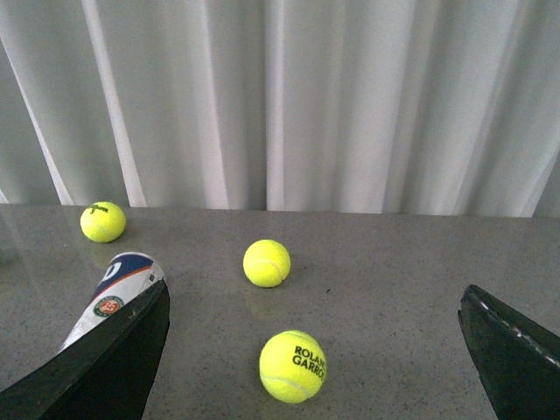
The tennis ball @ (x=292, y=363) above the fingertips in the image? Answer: No.
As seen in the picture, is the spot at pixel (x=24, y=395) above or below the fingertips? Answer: Below.
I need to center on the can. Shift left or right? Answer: Left.
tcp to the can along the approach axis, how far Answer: 25.8 cm.
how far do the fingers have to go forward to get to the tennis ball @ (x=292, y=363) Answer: 13.7 cm.
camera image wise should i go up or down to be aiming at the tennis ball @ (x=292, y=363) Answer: Down.
